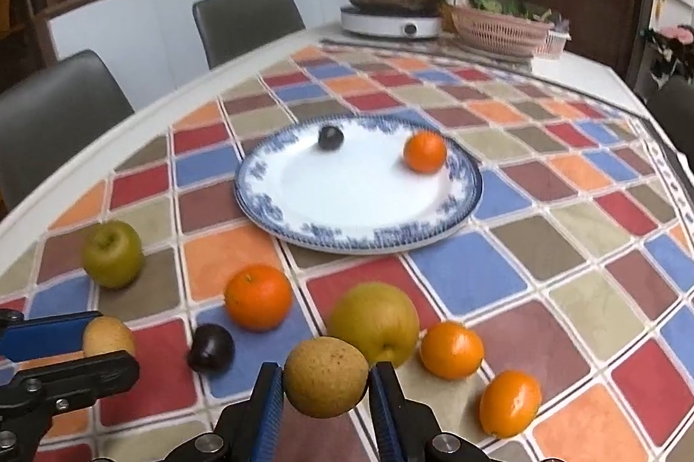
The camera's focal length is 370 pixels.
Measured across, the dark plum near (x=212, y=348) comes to 2.4 centimeters.
